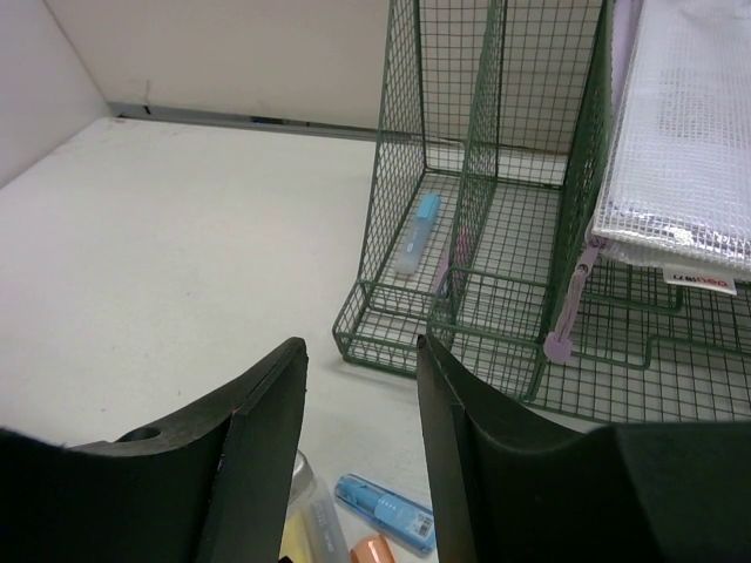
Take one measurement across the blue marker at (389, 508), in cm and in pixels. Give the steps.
Actual size: about 2.9 cm
Edges: (377, 529), (398, 495)
Size in the image = sqrt((398 - 377)^2 + (529 - 495)^2) = 40 px
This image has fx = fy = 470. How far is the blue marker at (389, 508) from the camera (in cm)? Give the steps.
Depth = focal length * actual size / size in the image = 470 * 2.9 / 40 = 34.1 cm
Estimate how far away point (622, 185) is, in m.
0.209
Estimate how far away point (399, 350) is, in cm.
43.7
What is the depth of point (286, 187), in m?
0.638
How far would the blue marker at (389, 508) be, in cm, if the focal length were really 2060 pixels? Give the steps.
Depth = focal length * actual size / size in the image = 2060 * 2.9 / 40 = 149.3 cm
